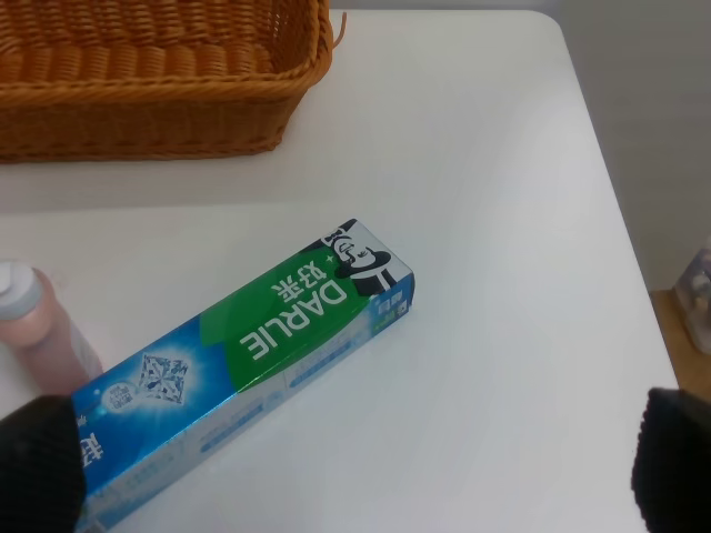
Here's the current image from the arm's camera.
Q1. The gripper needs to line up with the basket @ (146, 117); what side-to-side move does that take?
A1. Left 13.9 cm.

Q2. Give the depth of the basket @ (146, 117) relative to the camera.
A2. 47.5 cm.

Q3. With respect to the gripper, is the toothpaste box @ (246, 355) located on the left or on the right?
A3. Left.

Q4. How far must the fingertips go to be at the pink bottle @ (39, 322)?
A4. 26.5 cm.

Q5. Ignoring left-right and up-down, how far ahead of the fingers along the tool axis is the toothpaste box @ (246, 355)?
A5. 23.5 cm.

